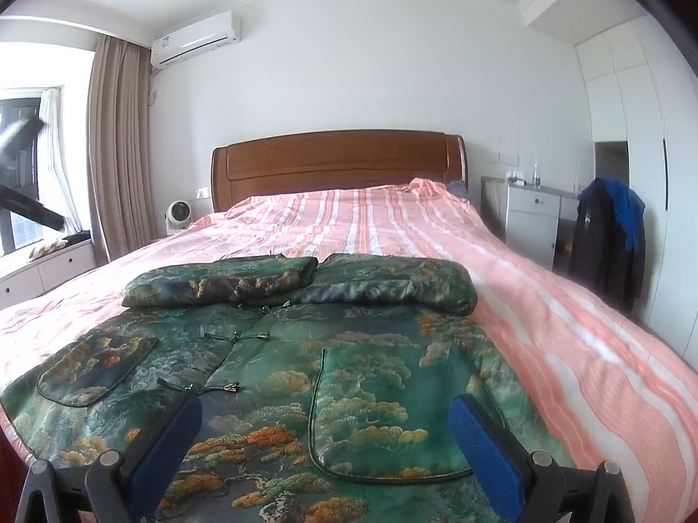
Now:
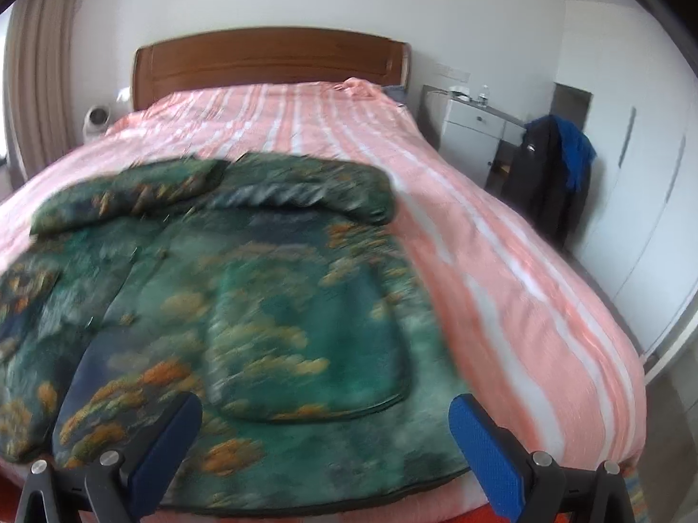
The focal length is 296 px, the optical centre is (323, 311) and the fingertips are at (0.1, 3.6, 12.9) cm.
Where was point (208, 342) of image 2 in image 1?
[313, 413]
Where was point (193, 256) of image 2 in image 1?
[295, 341]
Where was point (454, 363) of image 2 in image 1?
[542, 427]
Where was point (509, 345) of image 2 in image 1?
[589, 407]
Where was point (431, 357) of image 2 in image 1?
[520, 421]
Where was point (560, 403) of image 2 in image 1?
[641, 451]
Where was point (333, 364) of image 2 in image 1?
[433, 434]
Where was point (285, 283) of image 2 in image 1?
[384, 366]
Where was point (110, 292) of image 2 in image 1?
[211, 365]
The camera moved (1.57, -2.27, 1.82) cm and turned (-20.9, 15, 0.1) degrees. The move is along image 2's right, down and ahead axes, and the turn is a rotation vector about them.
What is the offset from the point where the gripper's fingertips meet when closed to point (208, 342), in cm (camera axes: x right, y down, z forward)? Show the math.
Match in image 1: (313, 413)
Lens distortion: too large to triangulate
Depth: about 18.3 cm
Right of the camera: about -7.6 cm
Down from the camera: about 2.0 cm
From the fingertips = (right, down, depth) - fingertips = (-7.6, 2.0, 18.3) - (0.1, 3.6, 12.9) = (-7.7, -1.6, 5.4) cm
Would closing now pinch that exact spot? no
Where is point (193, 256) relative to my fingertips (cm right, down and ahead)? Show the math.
Match in image 1: (295, 341)
Lens distortion: too large to triangulate
Depth: about 25.0 cm
Right of the camera: about -12.0 cm
Down from the camera: about -5.1 cm
From the fingertips = (right, down, depth) - fingertips = (-12.0, -5.1, 25.0) - (0.1, 3.6, 12.9) = (-12.1, -8.7, 12.1) cm
Would closing now pinch that exact spot? no
